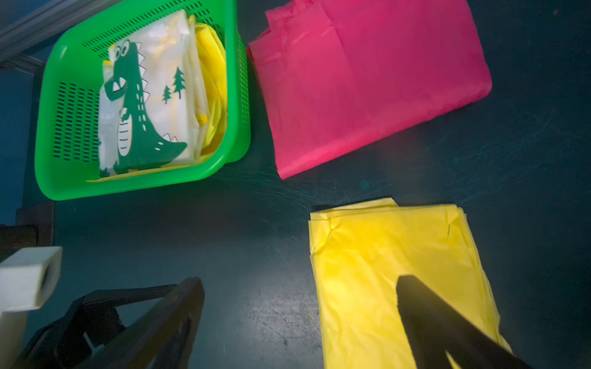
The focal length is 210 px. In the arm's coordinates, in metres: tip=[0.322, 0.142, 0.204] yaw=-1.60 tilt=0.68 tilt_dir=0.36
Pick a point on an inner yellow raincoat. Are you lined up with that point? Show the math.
Inner yellow raincoat: at (212, 95)
Going straight down, the gripper lands at: (336, 243)
Offset right in the picture ≈ -0.188 m
Offset up in the picture ≈ 0.209 m
Picture right, in the arm's axes = (cos(yaw), sin(yaw)) = (cos(-1.60), sin(-1.60)) = (-0.029, -1.000)
Picture up, in the arm's axes = (-sin(yaw), cos(yaw)) = (1.000, -0.029)
Move = offset right · picture right + offset up · picture up = -0.188 · (-0.029, -1.000) + 0.209 · (1.000, -0.029) = (0.214, 0.182) m
Goal = tip + move = (0.322, 0.142) + (0.214, 0.182) = (0.536, 0.324) m
Length of the move = √(0.214² + 0.182²) = 0.281 m
Lined up (within 0.02 m)? 0.281 ≥ 0.02, so no
